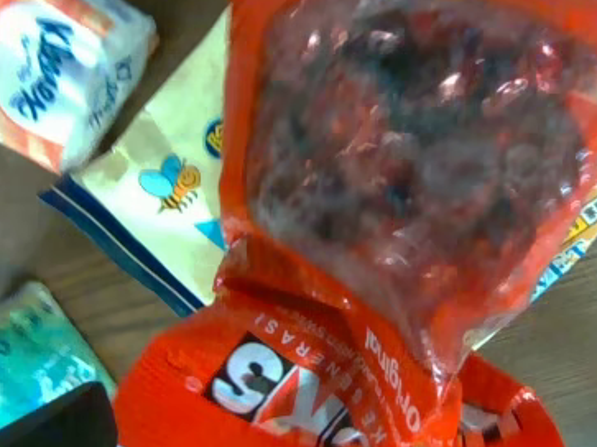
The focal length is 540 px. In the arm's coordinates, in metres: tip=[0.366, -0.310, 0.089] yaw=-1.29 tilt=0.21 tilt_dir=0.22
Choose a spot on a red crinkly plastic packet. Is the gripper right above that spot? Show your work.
Red crinkly plastic packet: pixel (329, 406)
Spot straight below the gripper: (373, 250)
Error right in the picture ≈ -0.010 m
Error up in the picture ≈ -0.018 m
Picture right, in the arm's axes = (cos(yaw), sin(yaw)) = (cos(-1.29), sin(-1.29)) = (0.277, -0.961)
Picture up, in the arm's axes = (-sin(yaw), cos(yaw)) = (0.961, 0.277)
Move = error right · picture right + error up · picture up = -0.010 · (0.277, -0.961) + (-0.018) · (0.961, 0.277) = (-0.020, 0.005) m
Target = tip + move = (0.366, -0.310) + (-0.020, 0.005) = (0.346, -0.305) m
Distance to move = √((-0.020)² + 0.005²) = 0.021 m
Lined up (within 0.02 m)? 0.021 ≥ 0.02, so no
